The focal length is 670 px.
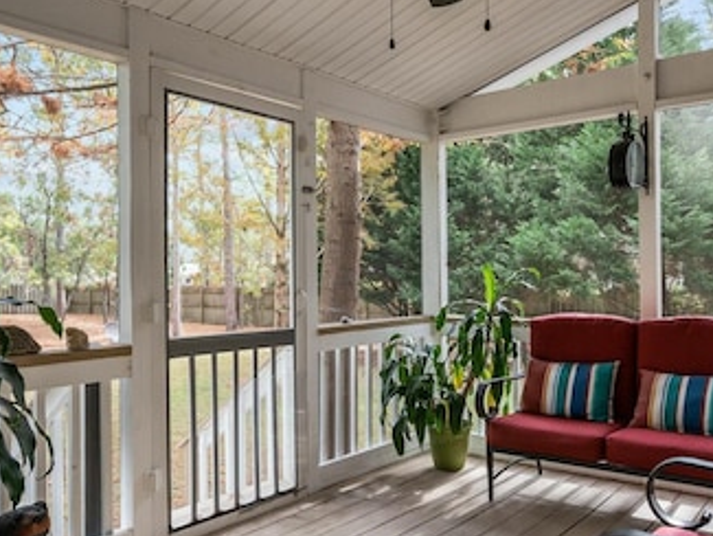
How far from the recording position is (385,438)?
4.73 meters

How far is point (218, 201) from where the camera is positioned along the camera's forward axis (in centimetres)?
369

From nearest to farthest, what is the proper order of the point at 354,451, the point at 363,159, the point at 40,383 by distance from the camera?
the point at 40,383
the point at 354,451
the point at 363,159

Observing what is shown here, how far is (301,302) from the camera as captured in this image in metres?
4.06

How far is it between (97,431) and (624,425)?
275 centimetres

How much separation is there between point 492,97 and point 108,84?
8.23 ft

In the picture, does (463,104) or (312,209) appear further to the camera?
(463,104)

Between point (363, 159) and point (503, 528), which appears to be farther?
point (363, 159)

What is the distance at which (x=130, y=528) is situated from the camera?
3.24 meters

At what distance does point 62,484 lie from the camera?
10.4 ft

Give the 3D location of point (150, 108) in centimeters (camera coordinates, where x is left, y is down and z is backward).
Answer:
(98, -77, -326)

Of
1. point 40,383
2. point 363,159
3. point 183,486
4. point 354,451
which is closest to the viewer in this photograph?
point 40,383

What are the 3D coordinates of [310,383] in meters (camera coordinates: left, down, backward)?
(0.27, 0.69, -4.09)

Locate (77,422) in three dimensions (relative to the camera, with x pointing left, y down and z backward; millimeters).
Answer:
(1260, 701, -3160)

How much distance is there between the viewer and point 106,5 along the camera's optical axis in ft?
10.2

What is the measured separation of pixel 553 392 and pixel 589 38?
2.30 m

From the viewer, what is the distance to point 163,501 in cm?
334

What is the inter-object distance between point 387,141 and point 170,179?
3551 millimetres

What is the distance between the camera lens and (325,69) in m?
4.09

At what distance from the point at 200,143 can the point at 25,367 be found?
1.40 meters

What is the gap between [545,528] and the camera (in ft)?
11.3

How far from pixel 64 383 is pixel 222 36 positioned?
1.89 m

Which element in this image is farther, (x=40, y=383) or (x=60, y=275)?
(x=60, y=275)
